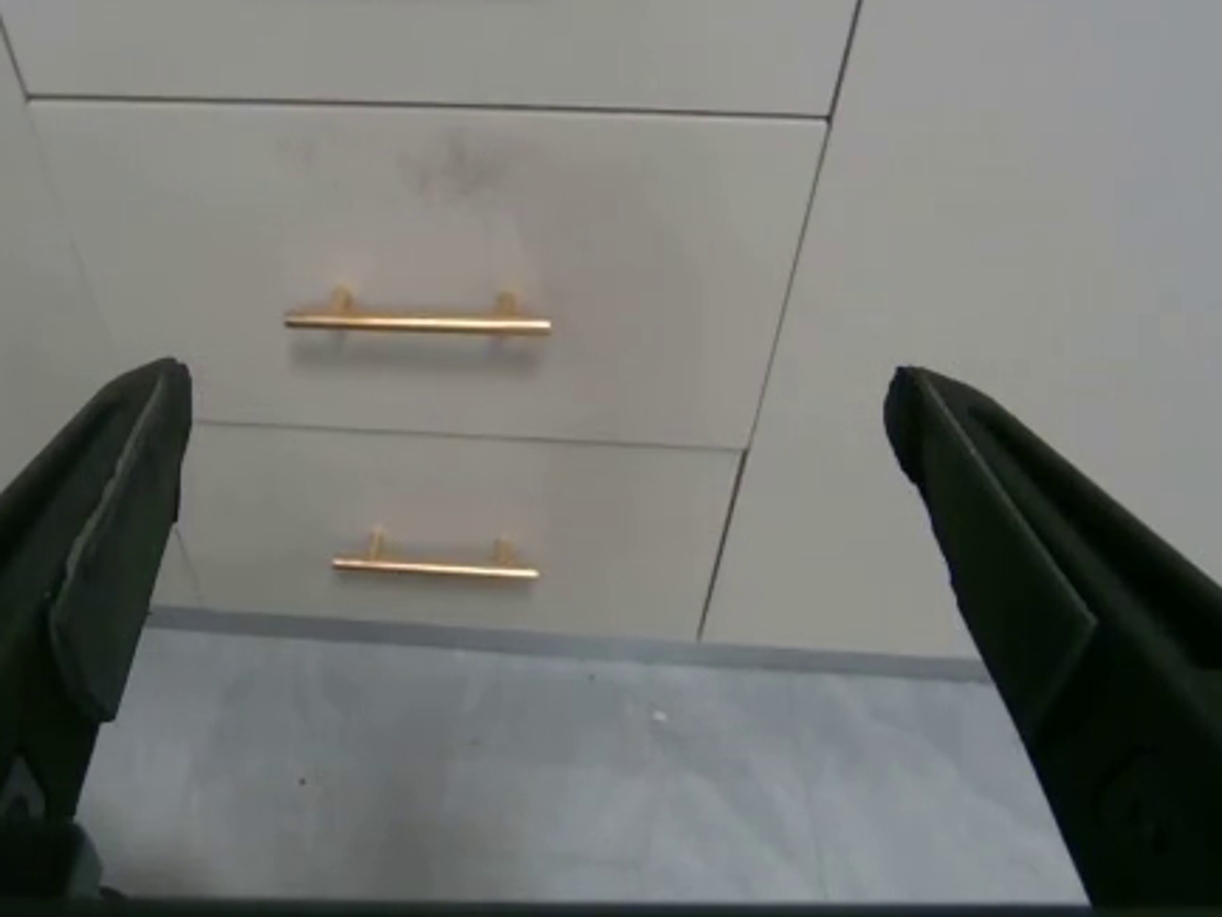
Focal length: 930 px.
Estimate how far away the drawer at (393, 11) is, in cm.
42.4
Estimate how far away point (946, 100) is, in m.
0.43
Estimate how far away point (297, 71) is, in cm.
43.9
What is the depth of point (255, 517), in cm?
67.9
